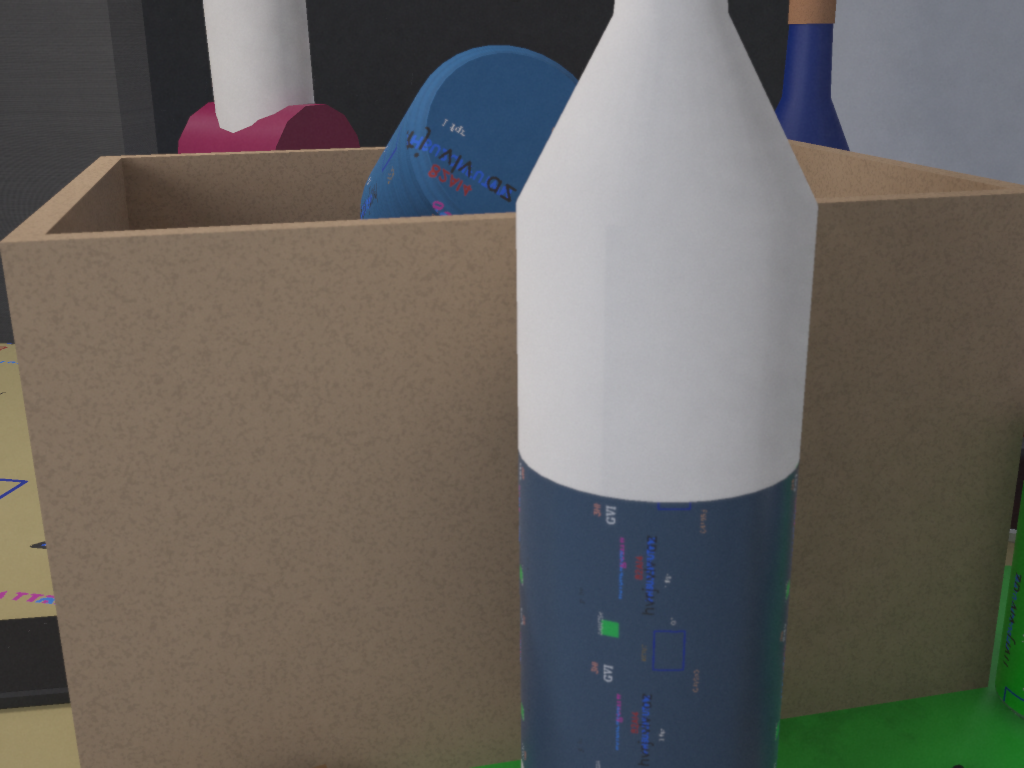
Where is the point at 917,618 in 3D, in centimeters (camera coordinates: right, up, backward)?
(17.3, -10.0, -47.0)

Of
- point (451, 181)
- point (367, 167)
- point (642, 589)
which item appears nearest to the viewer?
point (642, 589)

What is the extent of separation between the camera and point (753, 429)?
0.307 m

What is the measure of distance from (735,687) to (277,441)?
0.173m

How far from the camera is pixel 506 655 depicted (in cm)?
42.9

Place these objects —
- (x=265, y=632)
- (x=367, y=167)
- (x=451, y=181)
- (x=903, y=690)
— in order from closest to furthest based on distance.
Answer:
(x=265, y=632)
(x=451, y=181)
(x=903, y=690)
(x=367, y=167)

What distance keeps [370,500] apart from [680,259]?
0.163m

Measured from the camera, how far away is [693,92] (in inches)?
11.44

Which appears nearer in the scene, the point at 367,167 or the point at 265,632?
the point at 265,632

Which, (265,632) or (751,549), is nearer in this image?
(751,549)

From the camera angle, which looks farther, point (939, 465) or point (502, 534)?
point (939, 465)

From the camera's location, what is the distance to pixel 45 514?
37.1 centimetres

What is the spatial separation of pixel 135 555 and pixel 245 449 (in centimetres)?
5.4

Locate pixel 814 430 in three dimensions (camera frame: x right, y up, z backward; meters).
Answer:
(0.119, -0.018, -0.430)

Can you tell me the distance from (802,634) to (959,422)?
10.8 cm

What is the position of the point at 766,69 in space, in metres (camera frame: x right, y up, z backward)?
(0.885, 1.093, -3.819)

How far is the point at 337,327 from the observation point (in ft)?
1.231

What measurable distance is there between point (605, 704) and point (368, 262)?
0.163 metres

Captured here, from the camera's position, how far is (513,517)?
412mm

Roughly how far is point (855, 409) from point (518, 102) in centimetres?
18.3

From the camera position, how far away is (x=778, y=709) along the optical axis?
0.357 m

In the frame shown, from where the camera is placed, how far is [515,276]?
15.12 inches

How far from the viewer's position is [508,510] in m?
0.411
